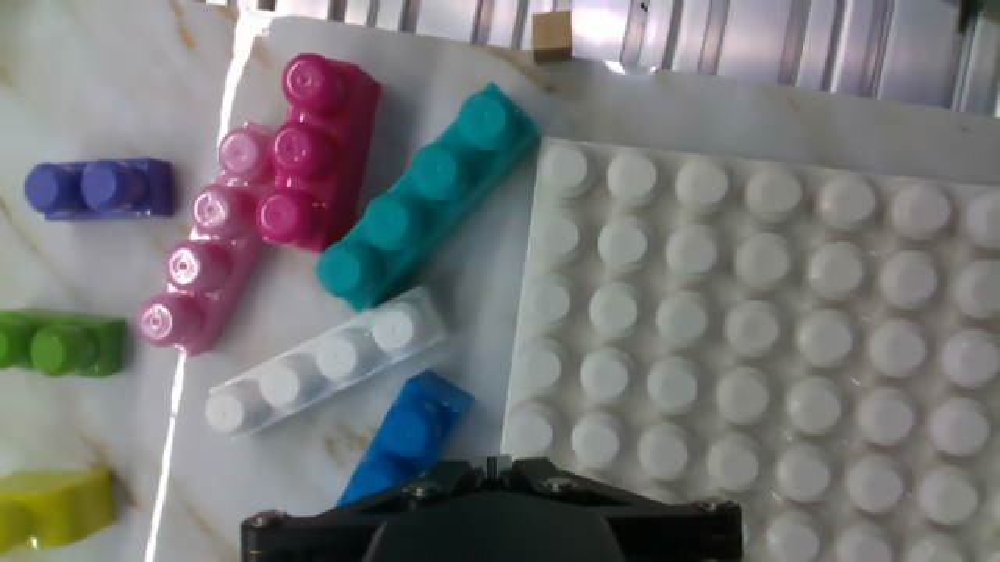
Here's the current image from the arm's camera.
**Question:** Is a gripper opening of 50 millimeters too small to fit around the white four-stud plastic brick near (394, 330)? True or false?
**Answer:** false

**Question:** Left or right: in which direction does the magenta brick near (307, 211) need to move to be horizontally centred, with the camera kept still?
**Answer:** right

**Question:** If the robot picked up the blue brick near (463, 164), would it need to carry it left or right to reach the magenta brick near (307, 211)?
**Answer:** left

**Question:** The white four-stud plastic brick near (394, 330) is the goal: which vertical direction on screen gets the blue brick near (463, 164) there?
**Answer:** down

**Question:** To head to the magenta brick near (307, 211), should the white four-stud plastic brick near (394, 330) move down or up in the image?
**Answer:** up

